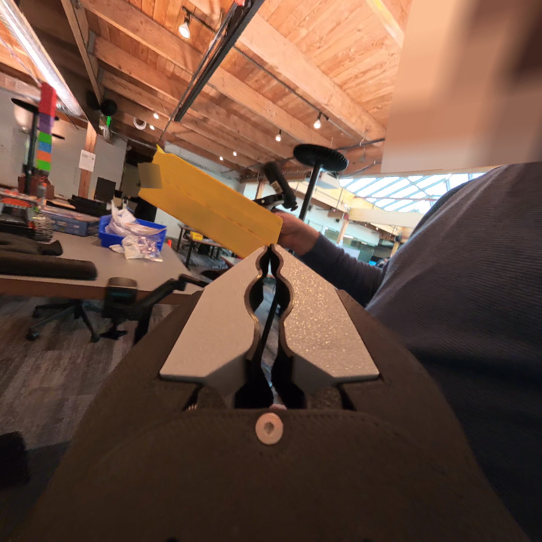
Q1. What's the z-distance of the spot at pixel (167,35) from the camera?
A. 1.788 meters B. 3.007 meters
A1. B.

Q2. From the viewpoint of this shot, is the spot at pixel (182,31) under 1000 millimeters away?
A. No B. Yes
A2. A.

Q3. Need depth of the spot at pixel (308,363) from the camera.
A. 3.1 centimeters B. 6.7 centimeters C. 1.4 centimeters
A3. B.

